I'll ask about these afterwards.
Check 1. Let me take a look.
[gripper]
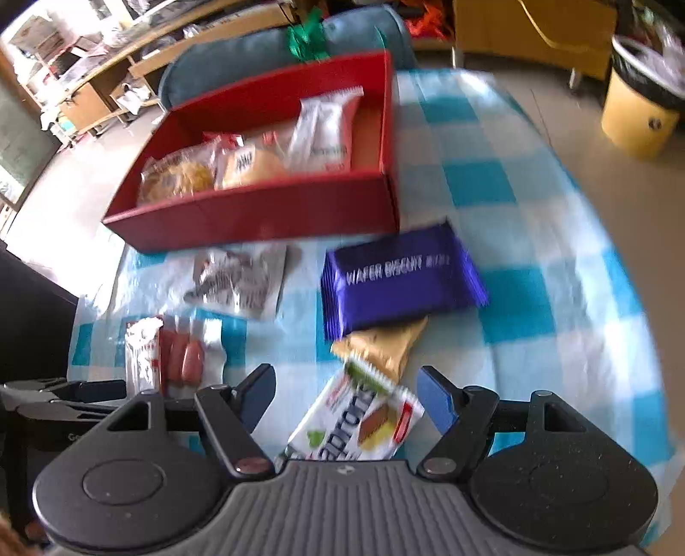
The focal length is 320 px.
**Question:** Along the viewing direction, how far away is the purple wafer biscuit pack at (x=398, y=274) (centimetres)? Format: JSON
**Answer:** {"answer_cm": 20.3}

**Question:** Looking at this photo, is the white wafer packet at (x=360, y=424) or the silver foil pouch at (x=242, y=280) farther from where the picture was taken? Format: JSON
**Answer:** {"answer": "silver foil pouch"}

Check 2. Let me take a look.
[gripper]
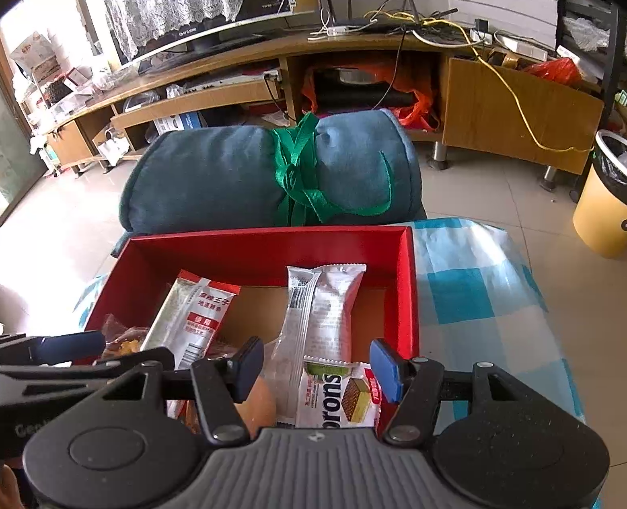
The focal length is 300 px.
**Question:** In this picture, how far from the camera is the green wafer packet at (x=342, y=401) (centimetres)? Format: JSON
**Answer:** {"answer_cm": 18.5}

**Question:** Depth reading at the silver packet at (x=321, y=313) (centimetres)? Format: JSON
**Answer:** {"answer_cm": 23.3}

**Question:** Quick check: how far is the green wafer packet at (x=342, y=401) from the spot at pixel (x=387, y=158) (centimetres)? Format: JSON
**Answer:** {"answer_cm": 25.5}

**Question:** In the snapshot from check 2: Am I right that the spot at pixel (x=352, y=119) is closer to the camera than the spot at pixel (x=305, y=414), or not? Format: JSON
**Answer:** {"answer": false}

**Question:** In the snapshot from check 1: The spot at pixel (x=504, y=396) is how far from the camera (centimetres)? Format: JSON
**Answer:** {"answer_cm": 17.8}

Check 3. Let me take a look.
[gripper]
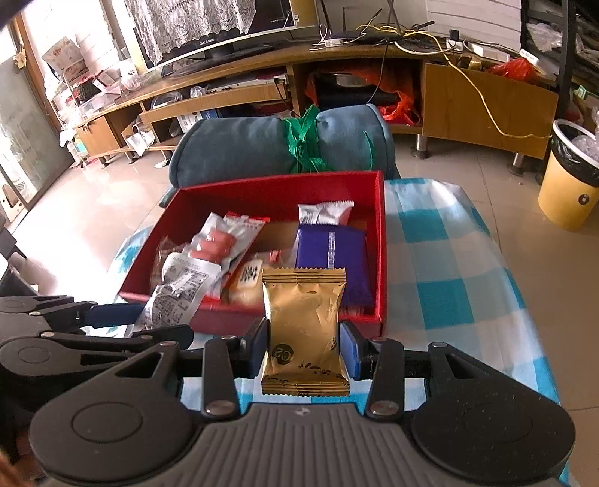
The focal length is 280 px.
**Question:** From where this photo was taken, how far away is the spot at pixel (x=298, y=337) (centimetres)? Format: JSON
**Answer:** {"answer_cm": 13.4}

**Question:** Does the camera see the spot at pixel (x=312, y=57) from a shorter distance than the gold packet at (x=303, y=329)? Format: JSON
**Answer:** {"answer": false}

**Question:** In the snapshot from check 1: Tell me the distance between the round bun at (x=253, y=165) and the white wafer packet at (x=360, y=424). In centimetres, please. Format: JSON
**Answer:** {"answer_cm": 21.3}

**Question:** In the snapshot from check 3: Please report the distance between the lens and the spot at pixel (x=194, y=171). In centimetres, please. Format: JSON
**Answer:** {"answer_cm": 37.8}

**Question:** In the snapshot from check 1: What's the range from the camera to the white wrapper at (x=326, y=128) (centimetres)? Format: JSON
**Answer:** {"answer_cm": 27.3}

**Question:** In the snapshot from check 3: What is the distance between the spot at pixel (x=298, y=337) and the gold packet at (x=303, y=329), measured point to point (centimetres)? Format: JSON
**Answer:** {"answer_cm": 0.5}

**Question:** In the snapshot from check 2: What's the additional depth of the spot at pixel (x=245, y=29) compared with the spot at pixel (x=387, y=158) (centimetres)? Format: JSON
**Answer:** {"answer_cm": 53.0}

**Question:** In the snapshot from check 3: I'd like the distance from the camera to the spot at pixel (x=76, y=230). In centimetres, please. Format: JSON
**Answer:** {"answer_cm": 108.0}

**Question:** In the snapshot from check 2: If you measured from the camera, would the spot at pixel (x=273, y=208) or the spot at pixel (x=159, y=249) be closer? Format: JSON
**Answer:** {"answer": "spot at pixel (x=159, y=249)"}

